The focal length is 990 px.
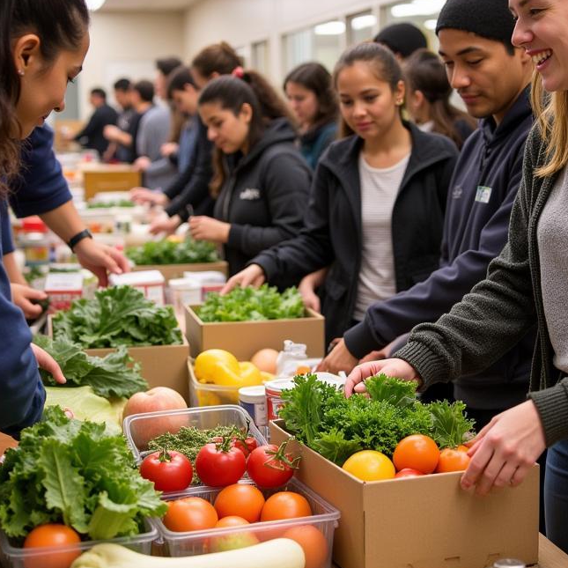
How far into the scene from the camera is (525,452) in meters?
1.45

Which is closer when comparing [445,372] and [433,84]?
[445,372]

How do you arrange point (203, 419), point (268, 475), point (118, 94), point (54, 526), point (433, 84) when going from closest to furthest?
point (54, 526), point (268, 475), point (203, 419), point (433, 84), point (118, 94)

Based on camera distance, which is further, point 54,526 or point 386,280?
point 386,280

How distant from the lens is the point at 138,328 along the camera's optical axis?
8.79 feet

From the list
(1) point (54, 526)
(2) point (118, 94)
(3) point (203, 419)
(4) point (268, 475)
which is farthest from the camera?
(2) point (118, 94)

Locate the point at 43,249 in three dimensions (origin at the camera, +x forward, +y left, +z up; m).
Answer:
(5.40, 1.31, 0.19)

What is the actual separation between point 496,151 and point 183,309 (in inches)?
56.6

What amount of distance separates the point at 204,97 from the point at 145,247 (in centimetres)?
70

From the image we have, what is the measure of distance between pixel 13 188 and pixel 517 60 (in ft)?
4.98

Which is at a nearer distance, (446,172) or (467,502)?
(467,502)

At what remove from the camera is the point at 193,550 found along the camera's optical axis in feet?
4.88

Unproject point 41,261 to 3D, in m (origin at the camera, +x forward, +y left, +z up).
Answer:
(5.35, 1.31, 0.12)

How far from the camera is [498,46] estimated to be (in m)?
2.35

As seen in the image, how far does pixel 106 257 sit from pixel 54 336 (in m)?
0.44

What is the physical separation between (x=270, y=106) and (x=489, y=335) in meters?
2.70

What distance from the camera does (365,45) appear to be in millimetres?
3285

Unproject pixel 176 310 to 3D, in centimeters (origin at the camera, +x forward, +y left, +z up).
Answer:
(355, 39, -9)

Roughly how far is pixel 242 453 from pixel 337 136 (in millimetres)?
2342

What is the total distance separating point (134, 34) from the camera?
17670mm

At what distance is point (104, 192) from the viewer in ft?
28.8

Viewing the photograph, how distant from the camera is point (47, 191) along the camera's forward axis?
3042mm

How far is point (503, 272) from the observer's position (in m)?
1.89
